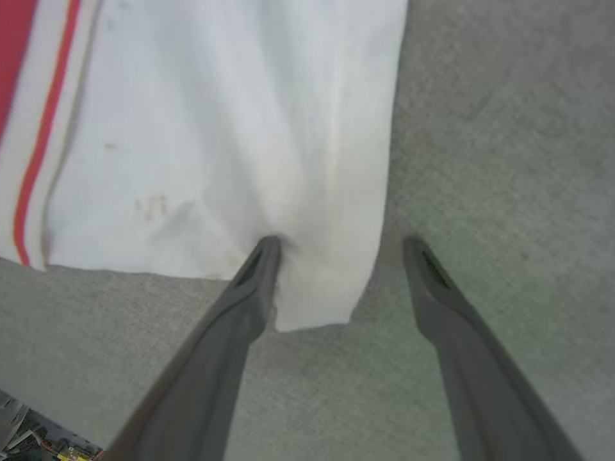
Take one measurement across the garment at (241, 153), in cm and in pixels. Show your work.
True size: about 12.1 cm
Endpoints: (4, 128), (386, 169)
Size in pixels = sqrt((386 - 4)^2 + (169 - 128)^2) = 384 px
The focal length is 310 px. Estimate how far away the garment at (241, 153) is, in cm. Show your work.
Distance = focal length * true size / size in pixels = 310 * 12.1 / 384 = 9.8 cm
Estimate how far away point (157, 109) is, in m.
0.09
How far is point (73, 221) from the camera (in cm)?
10.3
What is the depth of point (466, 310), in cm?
7.7
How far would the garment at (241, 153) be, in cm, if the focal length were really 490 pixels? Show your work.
Distance = focal length * true size / size in pixels = 490 * 12.1 / 384 = 15.4 cm
